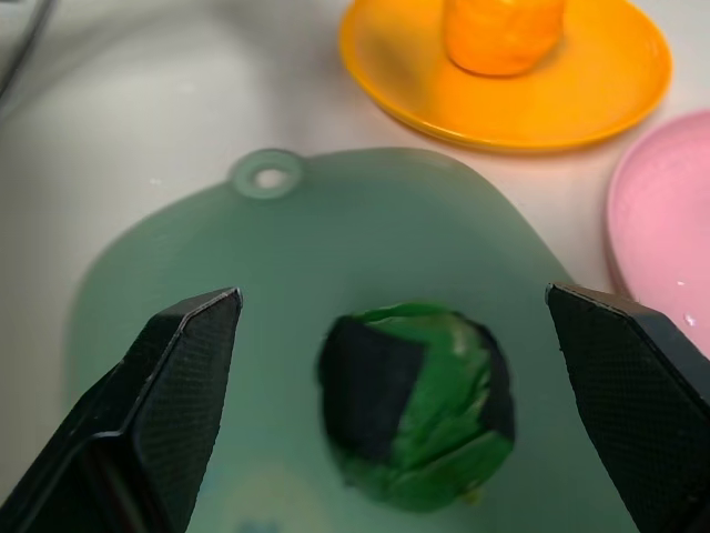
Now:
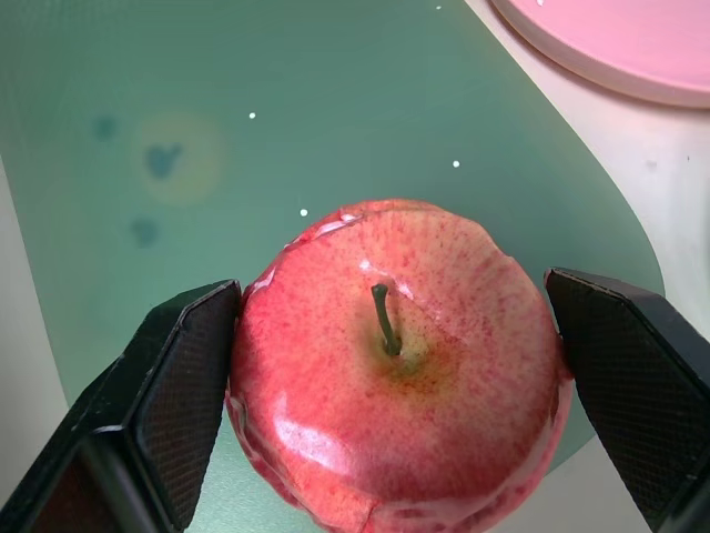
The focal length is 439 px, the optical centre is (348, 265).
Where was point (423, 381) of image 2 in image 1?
moved
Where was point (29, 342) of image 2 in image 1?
out of view
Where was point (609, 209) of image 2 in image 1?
out of view
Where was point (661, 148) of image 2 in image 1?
out of view
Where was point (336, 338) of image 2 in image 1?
out of view
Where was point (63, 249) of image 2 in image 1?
out of view
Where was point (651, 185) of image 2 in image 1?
out of view
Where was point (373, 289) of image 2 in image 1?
out of view
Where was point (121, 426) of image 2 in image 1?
on the gripper
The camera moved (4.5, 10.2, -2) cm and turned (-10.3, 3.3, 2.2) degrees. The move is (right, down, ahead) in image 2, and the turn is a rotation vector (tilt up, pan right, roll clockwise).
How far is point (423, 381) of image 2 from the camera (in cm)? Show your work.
Same point in image 1: it moved, so can't triangulate
Depth ≈ 7.9 cm
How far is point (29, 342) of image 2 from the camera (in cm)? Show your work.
Same point in image 1: out of view, so can't triangulate
Depth ≈ 15.5 cm
